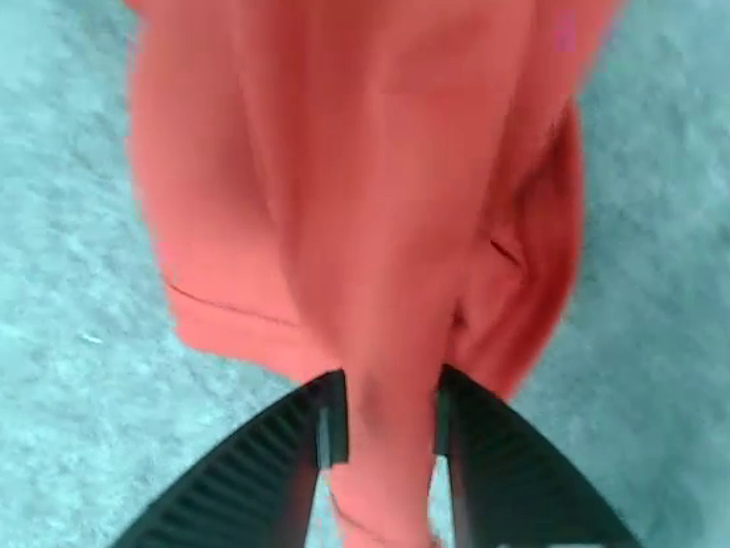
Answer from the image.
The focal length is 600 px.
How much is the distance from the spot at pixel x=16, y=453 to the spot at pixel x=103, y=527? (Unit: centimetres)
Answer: approx 3.8 cm
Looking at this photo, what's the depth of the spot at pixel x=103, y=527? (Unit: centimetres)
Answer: It's 20.4 cm away.
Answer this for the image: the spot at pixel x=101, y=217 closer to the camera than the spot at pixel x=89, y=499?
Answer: yes
